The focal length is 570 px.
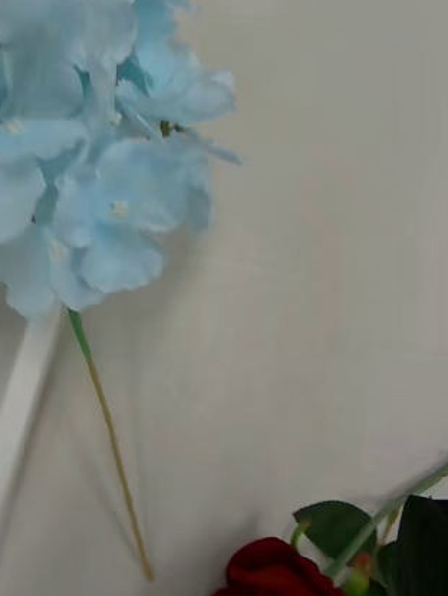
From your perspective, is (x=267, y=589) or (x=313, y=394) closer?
(x=267, y=589)

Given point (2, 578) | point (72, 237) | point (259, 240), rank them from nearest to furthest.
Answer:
point (72, 237)
point (2, 578)
point (259, 240)

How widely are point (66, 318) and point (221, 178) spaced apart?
119 millimetres

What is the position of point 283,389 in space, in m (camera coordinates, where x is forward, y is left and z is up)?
(0.345, -0.035, -0.053)

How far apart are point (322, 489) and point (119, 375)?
146 millimetres

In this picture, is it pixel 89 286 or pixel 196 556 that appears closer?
pixel 89 286

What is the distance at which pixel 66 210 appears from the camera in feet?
0.56

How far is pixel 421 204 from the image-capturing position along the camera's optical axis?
38.9 centimetres

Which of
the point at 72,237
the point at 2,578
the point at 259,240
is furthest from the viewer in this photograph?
the point at 259,240

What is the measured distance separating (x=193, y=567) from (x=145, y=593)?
28 millimetres

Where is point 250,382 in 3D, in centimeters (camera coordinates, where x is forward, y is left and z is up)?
(33.6, -1.5, -4.8)

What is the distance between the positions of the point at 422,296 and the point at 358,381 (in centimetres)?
7.5

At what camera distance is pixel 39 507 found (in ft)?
0.94

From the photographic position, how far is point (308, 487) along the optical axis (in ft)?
1.16

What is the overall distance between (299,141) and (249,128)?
0.116 feet

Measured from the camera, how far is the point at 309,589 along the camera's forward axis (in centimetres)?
29.8

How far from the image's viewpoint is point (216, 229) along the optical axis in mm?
325

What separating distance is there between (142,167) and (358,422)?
248 millimetres

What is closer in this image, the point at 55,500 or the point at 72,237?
the point at 72,237

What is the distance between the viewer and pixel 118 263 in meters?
0.19

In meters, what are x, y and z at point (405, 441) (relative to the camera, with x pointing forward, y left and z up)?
(0.384, -0.116, -0.091)

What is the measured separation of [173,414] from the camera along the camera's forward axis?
316 millimetres

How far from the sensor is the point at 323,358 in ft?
1.17
